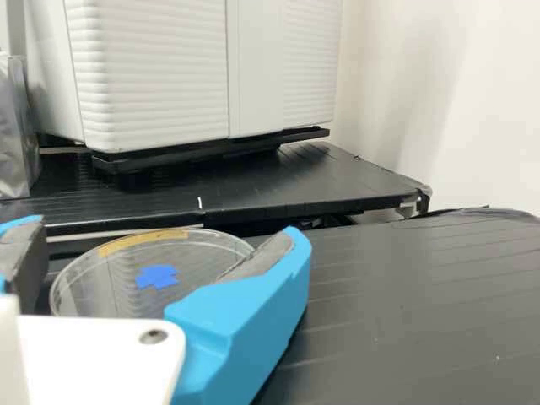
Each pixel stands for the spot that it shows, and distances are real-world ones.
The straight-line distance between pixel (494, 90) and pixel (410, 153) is 11 cm.
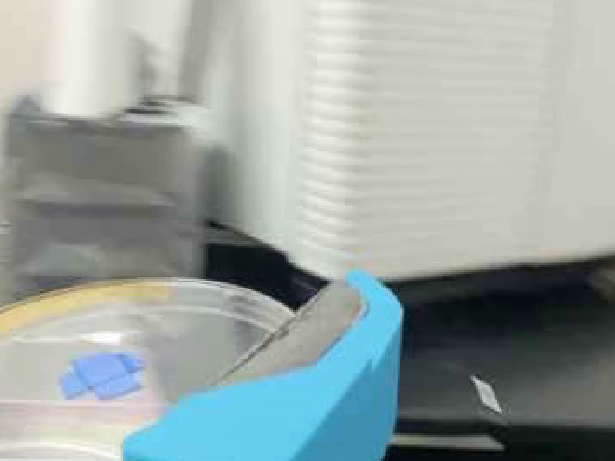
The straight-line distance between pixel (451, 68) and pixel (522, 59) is 4 cm.
